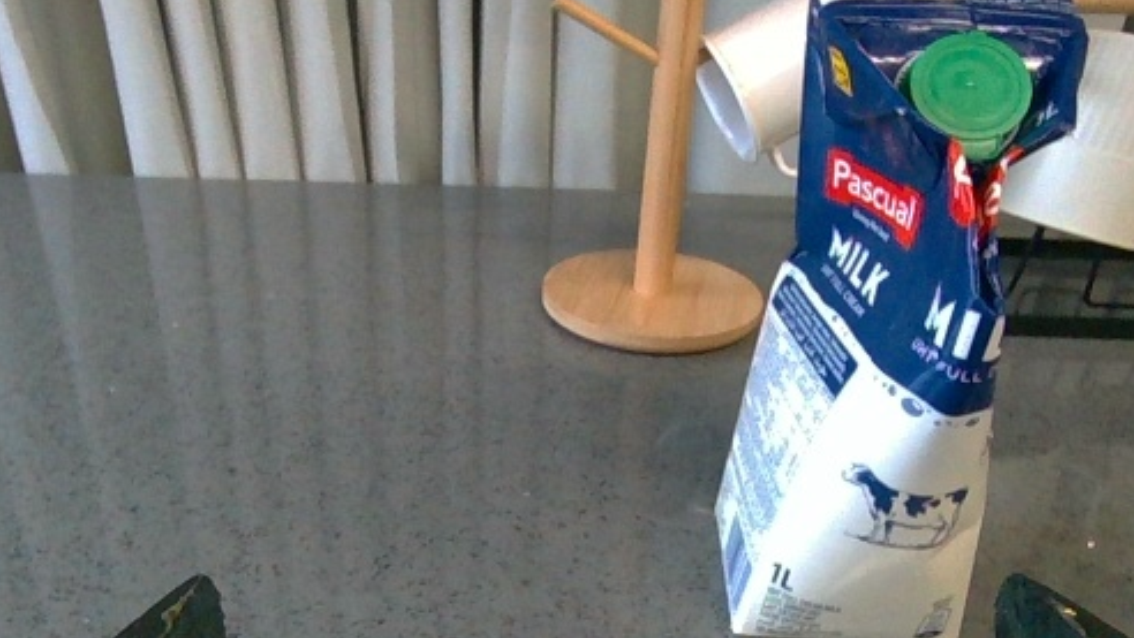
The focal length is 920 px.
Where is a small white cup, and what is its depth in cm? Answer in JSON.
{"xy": [1098, 185], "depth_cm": 45.9}
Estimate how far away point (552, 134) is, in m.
0.724
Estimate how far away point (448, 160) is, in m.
0.738
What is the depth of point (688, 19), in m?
0.450
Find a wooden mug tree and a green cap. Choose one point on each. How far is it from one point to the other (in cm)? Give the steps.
Wooden mug tree: at (646, 300), depth ≈ 52.3 cm
Green cap: at (969, 84), depth ≈ 23.2 cm
Gap across the image ≈ 4.7 cm
Depth gap = 52.3 - 23.2 = 29.1 cm
Distance = √(gap across the image² + depth gap²) = √(4.7² + 29.1²) = 29.5 cm
